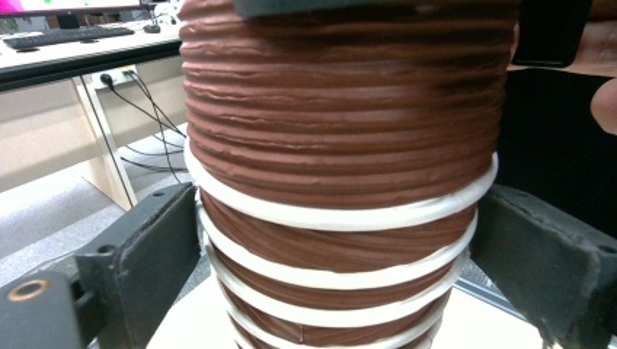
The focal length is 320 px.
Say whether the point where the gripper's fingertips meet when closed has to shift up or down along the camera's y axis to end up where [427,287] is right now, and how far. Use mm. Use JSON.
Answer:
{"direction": "down", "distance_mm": 17}

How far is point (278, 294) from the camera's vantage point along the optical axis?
0.218 ft

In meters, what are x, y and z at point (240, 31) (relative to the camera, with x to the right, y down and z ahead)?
(-0.012, -0.025, 0.054)

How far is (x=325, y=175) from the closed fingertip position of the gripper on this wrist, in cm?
6.3

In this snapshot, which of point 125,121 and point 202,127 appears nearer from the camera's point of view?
point 202,127

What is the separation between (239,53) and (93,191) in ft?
6.396

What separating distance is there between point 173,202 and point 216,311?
0.330 m

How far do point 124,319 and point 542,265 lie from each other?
8.9cm

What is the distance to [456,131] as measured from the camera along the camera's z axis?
0.053 metres

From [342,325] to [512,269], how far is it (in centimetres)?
4.5

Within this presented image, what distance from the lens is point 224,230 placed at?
0.222 feet

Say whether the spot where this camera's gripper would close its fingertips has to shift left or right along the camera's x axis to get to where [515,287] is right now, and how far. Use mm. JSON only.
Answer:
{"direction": "right", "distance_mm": 41}

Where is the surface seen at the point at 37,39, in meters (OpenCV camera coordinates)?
(-1.008, -0.503, 1.166)

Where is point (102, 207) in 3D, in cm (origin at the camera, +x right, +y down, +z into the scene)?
(-100.7, 15.7, 153.5)

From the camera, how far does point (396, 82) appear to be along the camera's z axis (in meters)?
0.046

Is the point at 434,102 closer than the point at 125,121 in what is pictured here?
Yes

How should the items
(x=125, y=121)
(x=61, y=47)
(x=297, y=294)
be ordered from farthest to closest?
(x=125, y=121) → (x=61, y=47) → (x=297, y=294)

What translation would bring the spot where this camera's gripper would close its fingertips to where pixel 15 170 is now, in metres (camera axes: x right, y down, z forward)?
(-1.062, -0.023, 1.012)

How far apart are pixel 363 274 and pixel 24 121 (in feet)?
4.751

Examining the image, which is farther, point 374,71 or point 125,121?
point 125,121

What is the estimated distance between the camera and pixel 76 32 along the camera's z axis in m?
1.311

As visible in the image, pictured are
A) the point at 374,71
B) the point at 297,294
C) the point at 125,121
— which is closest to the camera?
the point at 374,71

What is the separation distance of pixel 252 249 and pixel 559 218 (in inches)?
2.66

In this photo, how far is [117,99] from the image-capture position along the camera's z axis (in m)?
1.272

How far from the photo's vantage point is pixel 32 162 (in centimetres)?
115.3

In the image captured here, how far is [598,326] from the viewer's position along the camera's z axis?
0.062 m

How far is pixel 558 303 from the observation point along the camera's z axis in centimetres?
6.7
